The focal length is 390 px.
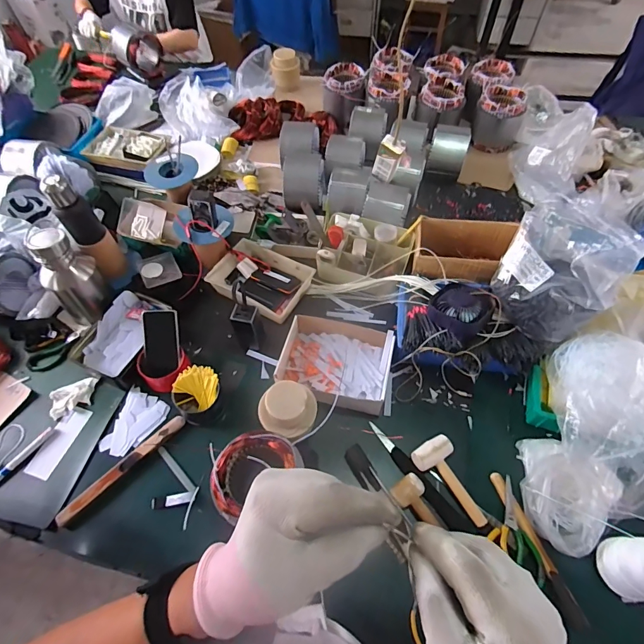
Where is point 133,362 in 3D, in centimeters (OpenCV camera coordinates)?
(-42.8, 9.1, 87.8)

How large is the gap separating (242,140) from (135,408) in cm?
101.6

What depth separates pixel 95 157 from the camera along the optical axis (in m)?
1.274

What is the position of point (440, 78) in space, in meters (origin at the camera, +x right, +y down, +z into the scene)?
(0.409, -0.838, 1.334)

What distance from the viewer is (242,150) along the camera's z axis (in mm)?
1394

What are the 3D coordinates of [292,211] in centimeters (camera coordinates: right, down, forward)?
(-8.8, -33.0, 115.6)

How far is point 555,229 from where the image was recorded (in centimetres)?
78.8

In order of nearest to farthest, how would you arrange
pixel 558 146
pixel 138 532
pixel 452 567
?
pixel 452 567
pixel 138 532
pixel 558 146

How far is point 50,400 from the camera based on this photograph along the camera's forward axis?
2.907ft

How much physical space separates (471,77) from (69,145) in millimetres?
1373

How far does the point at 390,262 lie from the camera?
3.306 feet

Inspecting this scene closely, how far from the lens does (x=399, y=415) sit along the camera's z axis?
0.871 meters

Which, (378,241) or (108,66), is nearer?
(378,241)

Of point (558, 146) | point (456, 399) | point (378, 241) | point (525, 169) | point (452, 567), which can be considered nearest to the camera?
point (452, 567)

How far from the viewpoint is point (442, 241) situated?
3.351 feet

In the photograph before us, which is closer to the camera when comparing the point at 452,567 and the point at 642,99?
the point at 452,567

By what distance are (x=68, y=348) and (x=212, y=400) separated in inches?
16.36

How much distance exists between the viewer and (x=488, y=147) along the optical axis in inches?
54.07

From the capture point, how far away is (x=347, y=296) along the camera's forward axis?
1038mm

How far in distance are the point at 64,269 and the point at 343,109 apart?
107.5 cm

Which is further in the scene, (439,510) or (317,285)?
(317,285)

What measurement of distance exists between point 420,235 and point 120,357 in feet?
2.625

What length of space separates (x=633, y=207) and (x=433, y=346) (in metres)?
0.794
